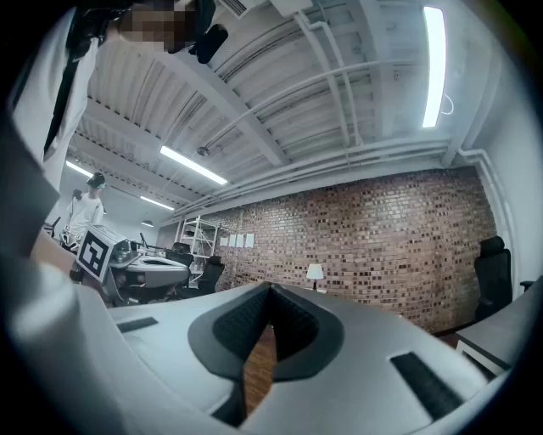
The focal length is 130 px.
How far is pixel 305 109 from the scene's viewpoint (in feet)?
4.197

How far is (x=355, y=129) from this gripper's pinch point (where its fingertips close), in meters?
1.775

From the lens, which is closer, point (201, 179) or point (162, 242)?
point (201, 179)

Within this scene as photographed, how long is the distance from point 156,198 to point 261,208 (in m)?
4.389

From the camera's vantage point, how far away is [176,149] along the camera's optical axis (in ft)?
6.335

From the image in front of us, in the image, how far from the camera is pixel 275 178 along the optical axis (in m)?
2.118

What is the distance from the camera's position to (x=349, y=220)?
5.298 ft

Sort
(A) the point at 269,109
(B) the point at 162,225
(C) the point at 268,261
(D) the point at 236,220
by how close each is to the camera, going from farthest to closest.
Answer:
(B) the point at 162,225 → (D) the point at 236,220 → (C) the point at 268,261 → (A) the point at 269,109

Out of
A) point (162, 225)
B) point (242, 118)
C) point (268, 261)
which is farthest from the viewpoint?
point (162, 225)

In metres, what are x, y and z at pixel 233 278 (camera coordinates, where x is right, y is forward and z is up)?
(-0.760, 2.420, -1.259)

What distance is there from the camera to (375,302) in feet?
3.687

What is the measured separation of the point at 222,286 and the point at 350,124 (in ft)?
12.205

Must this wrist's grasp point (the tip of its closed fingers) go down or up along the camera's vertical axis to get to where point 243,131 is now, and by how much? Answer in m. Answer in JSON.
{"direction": "up", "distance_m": 1.105}

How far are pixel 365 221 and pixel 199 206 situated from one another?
13.939ft

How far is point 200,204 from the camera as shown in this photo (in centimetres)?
353.0

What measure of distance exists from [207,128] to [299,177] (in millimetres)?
1636

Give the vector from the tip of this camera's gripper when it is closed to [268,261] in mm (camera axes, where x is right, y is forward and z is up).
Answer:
(-33, 2017, -710)

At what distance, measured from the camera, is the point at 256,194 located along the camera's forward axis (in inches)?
108.21

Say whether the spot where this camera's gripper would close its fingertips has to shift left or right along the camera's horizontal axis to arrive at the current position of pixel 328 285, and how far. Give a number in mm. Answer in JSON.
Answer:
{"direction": "right", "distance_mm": 786}

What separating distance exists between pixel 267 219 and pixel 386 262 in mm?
1966

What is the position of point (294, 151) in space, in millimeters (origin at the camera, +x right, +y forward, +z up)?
(405, 2003, 1099)

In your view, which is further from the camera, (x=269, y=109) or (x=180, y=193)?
(x=180, y=193)

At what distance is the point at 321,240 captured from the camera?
69.45 inches

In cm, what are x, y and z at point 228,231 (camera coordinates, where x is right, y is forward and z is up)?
(-99.8, 292.8, -34.9)

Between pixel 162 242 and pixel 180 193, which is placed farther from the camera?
pixel 162 242

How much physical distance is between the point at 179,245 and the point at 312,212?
7.582 ft

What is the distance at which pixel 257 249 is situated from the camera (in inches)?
91.45
